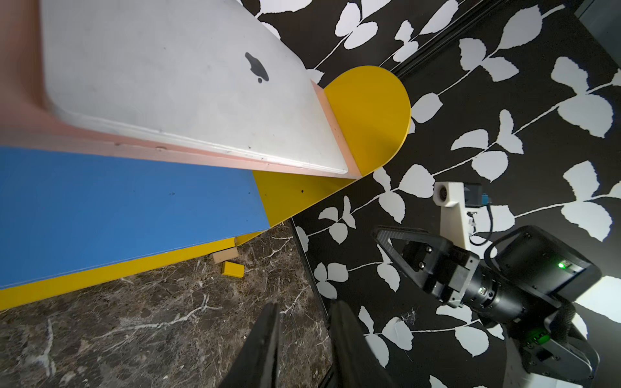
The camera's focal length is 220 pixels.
Operator: From the camera's viewpoint, is the surface at (73, 185) closer in than the surface at (137, 312)?
Robot: Yes.
Operator: What distance is there between the surface at (271, 286) and the surface at (137, 312)? No need to be exact.
Robot: 341 mm.
Operator: How far is the surface at (73, 185) located from the surface at (430, 249)? No need to be exact.
Robot: 472 mm.
Operator: In the actual world, the surface at (179, 61) is how far from the surface at (558, 106)? No need to be exact.
Robot: 815 mm.
Operator: Please verify whether the lens is less than 60 mm from the surface at (179, 61).
Robot: No.
Operator: Where along the depth axis is the surface at (430, 249), counting from the camera? No need to be exact.
Robot: 261 mm.
Operator: From this vantage point, how far off is the surface at (558, 106)? No need to be exact.
Robot: 535 mm.
